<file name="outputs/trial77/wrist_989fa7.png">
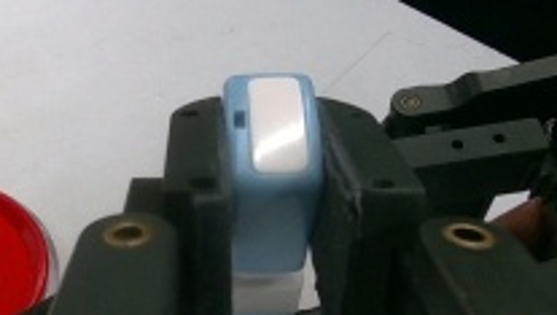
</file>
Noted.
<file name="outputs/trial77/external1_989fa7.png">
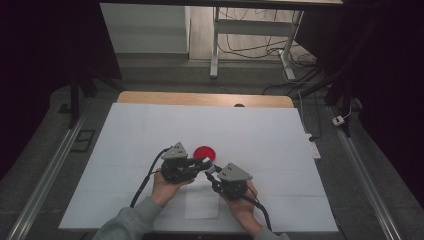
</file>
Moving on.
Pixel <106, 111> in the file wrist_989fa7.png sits 27 cm from the camera.
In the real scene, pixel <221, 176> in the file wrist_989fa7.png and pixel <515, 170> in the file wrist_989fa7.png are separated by 9 cm, point to point.
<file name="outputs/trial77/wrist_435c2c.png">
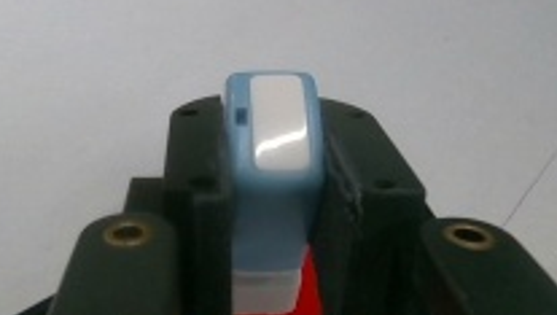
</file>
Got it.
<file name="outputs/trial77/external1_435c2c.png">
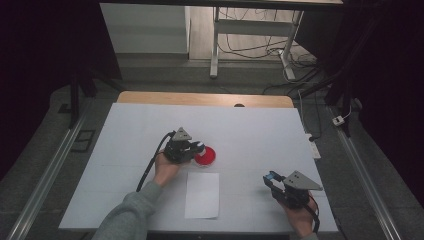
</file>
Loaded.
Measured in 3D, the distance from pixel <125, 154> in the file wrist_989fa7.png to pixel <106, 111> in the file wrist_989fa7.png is 3 cm.
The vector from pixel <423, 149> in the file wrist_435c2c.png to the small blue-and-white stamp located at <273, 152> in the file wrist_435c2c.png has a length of 12 cm.
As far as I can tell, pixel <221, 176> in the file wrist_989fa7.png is 9 cm from the camera.
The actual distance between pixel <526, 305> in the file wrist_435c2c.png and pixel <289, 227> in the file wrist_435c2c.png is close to 5 cm.
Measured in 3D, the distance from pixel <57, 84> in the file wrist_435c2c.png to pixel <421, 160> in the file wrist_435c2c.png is 13 cm.
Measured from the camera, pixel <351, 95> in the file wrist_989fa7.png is 35 cm away.
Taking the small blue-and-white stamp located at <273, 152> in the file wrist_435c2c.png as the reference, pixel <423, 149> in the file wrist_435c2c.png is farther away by 11 cm.
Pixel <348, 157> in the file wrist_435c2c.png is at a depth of 10 cm.
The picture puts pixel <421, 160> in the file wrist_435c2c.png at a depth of 21 cm.
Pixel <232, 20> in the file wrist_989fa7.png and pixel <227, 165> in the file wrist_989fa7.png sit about 29 cm from each other.
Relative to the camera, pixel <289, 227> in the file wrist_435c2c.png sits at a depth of 10 cm.
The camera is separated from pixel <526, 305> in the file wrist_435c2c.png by 7 cm.
